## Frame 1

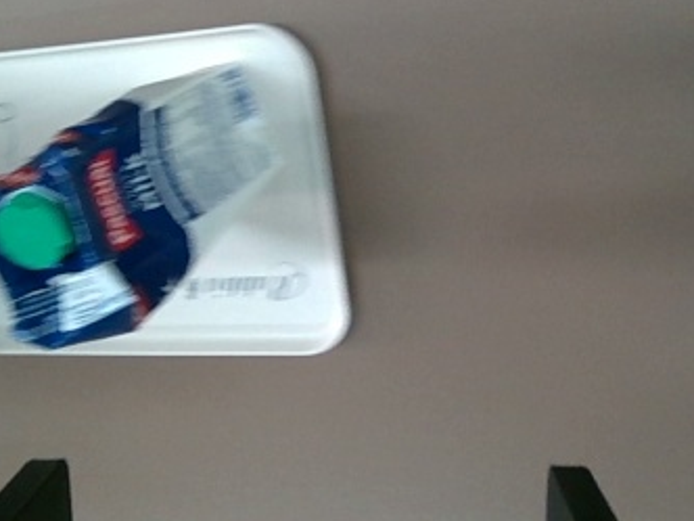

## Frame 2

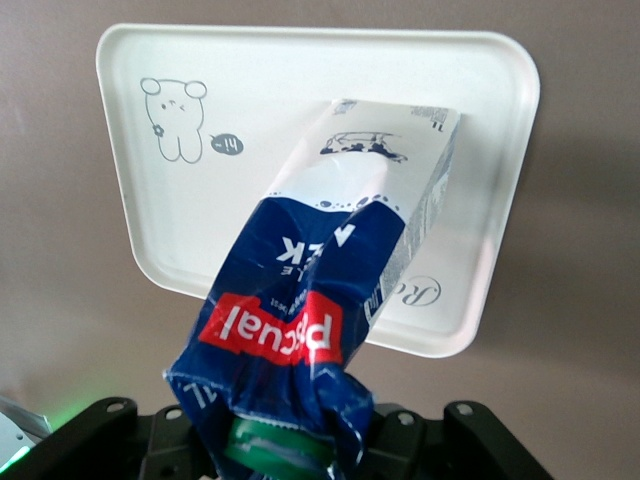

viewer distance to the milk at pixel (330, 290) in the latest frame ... 11.2 centimetres
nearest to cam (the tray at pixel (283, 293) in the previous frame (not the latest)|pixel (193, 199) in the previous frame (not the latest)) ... Pixel (193, 199) in the previous frame (not the latest)
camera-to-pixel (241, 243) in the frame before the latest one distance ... 54.1 centimetres
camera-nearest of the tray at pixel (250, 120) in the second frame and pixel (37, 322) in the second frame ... The tray at pixel (250, 120) in the second frame
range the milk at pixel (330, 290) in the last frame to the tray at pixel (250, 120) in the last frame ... 20.4 centimetres
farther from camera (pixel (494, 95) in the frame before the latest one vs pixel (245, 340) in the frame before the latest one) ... Pixel (245, 340) in the frame before the latest one
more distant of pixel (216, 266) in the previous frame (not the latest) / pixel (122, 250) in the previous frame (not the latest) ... Pixel (216, 266) in the previous frame (not the latest)
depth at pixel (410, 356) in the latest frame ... 31.7 centimetres
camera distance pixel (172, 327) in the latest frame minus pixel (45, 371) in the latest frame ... -13.5 centimetres
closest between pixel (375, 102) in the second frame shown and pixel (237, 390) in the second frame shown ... Pixel (237, 390) in the second frame shown
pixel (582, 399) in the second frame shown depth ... 27.9 centimetres
